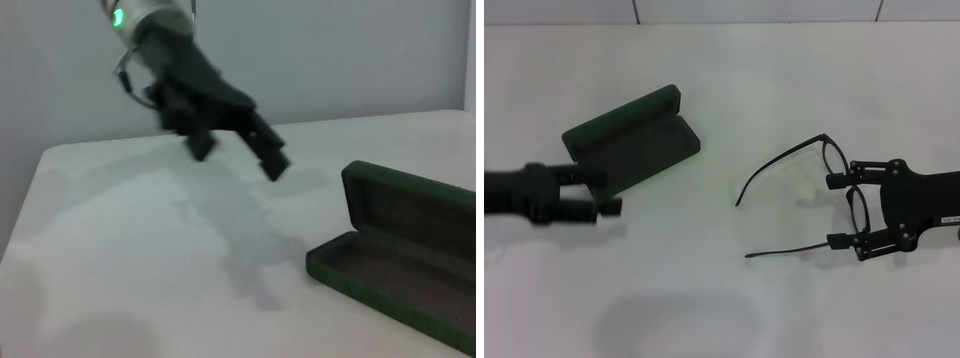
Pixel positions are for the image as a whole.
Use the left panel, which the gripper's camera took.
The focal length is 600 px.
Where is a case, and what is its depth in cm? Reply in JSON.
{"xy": [402, 262], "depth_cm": 46.6}
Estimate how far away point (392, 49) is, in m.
0.864
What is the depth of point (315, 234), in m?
0.546
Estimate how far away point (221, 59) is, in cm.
82.2
